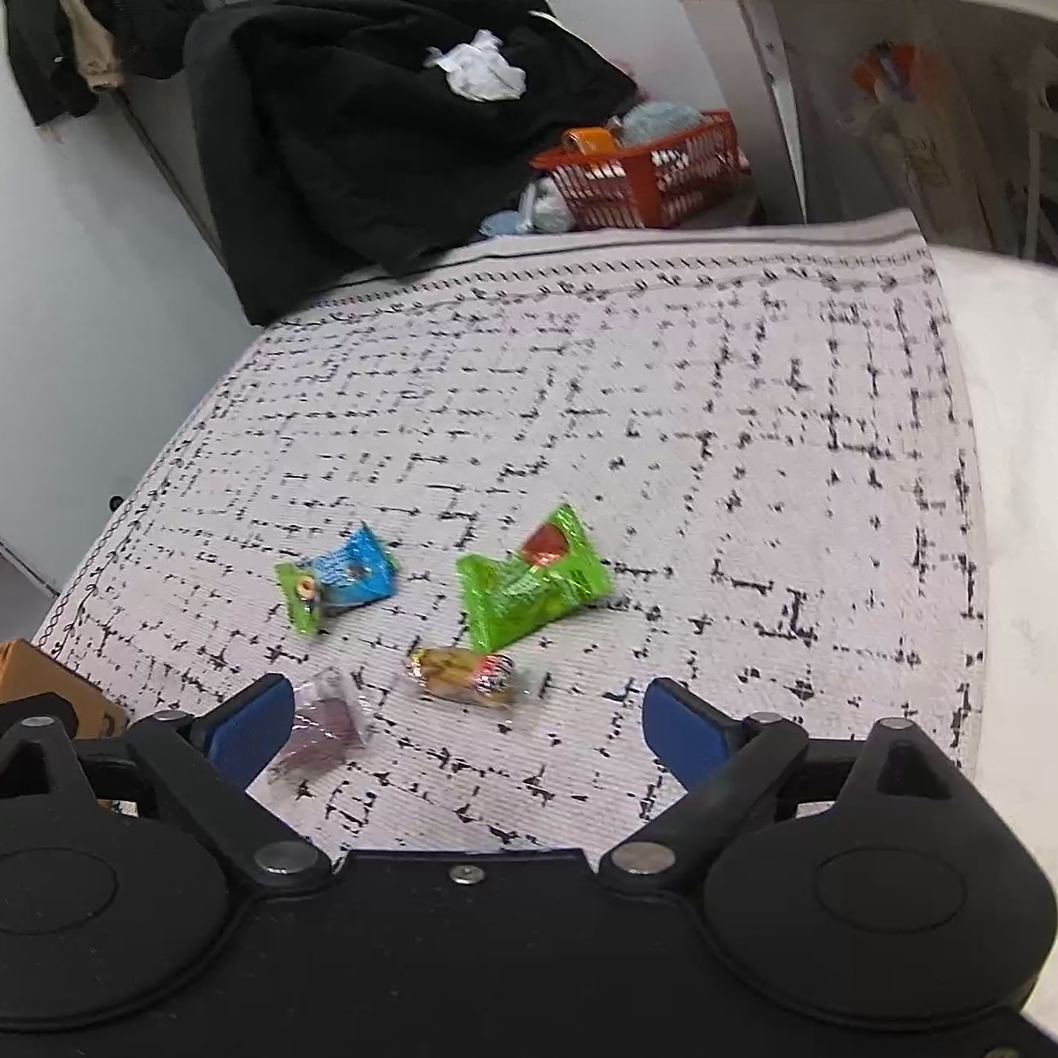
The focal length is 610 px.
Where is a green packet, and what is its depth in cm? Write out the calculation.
Position in the image: (555, 570)
Endpoints: (465, 610), (592, 545)
Span in pixels = √((592 − 465)² + (610 − 545)²) = 143 px
Real span ≈ 6.0 cm
Distance = focal length × real span / span in pixels = 610 × 6.0 / 143 = 25.6 cm
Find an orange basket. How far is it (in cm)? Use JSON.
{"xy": [654, 185], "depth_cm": 41.8}
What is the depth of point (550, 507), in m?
0.294
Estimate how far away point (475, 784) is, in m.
0.217
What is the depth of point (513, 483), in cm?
31.8
